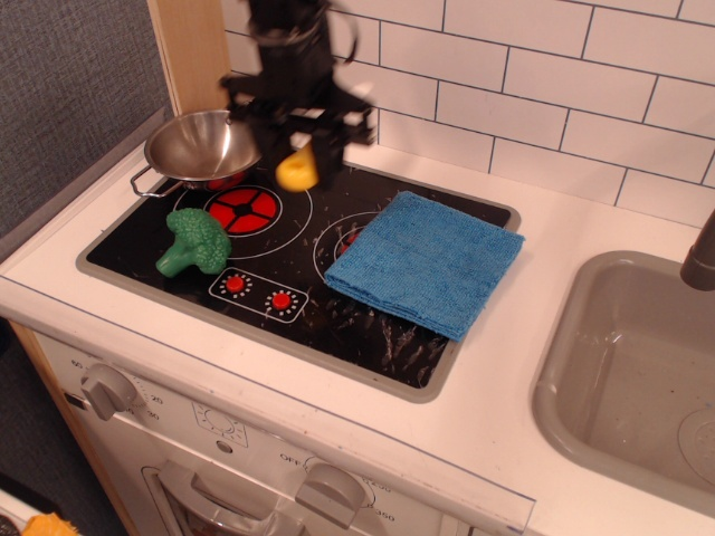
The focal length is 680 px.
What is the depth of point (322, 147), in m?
0.425
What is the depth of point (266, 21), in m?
0.377
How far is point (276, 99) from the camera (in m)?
0.415
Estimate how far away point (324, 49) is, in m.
0.416
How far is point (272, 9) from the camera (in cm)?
37.1
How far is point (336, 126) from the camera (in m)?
0.421
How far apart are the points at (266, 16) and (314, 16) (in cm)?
3.1
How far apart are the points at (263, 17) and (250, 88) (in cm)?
5.9
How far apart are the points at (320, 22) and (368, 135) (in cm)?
7.2
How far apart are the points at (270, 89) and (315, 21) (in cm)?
5.0
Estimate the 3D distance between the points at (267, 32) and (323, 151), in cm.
7.9
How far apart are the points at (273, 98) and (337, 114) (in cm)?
4.1
